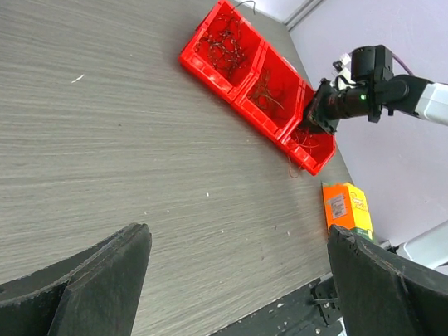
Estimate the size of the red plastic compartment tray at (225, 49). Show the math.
Actual span ≈ 13.0 cm
Edges: (197, 27), (257, 76)
Apparent span = √((257 - 197)² + (76 - 27)²) = 77 px
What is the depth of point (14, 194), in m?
0.330
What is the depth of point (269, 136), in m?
0.645
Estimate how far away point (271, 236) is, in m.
0.573
